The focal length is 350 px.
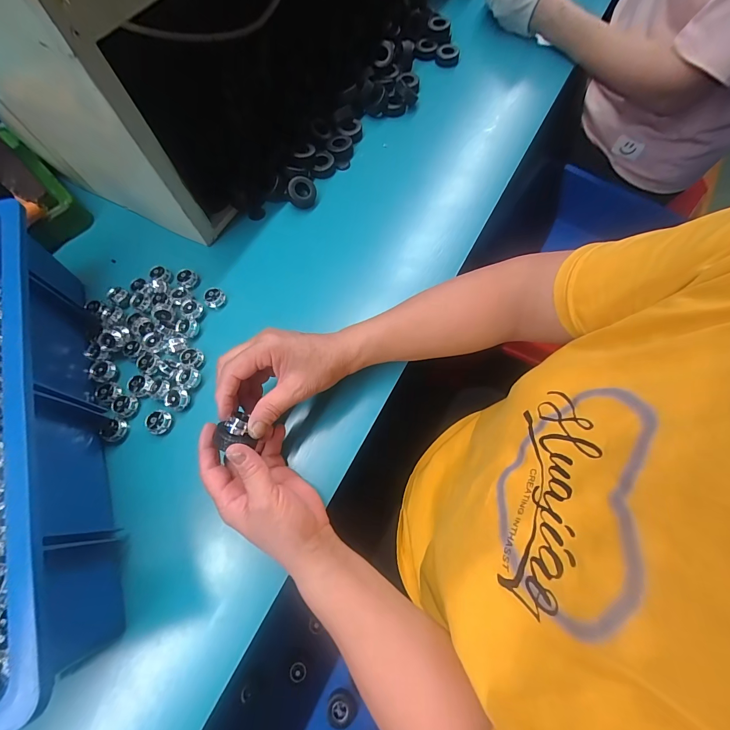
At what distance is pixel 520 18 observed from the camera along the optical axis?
0.585 metres

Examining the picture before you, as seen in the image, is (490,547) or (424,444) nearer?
(490,547)

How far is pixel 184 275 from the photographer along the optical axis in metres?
0.437

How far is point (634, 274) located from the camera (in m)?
0.254

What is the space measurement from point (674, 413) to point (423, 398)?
0.414 metres

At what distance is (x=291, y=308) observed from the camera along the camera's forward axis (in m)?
0.680

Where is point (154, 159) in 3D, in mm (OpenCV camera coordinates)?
(-215, -211, 358)

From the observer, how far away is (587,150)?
71.3cm

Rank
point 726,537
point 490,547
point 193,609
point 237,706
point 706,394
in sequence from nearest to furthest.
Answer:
point 726,537, point 706,394, point 490,547, point 193,609, point 237,706

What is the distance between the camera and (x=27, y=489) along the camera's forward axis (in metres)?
0.256

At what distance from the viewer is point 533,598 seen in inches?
7.61

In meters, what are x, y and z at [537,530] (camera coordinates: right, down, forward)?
(0.105, 0.100, 0.211)

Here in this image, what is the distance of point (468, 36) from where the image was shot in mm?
608

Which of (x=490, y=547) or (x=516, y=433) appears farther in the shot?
(x=516, y=433)

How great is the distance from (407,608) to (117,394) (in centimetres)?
36.8

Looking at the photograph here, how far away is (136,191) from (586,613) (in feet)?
1.960

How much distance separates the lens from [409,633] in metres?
0.270

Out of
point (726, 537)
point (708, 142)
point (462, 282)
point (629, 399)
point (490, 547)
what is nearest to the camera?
point (726, 537)

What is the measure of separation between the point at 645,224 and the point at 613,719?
863 mm

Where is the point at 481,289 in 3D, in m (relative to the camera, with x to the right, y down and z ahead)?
(0.114, -0.073, 0.341)

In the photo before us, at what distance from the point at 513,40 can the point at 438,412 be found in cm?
65.4

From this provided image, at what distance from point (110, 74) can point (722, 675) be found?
0.528 m

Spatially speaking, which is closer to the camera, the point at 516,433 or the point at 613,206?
the point at 516,433
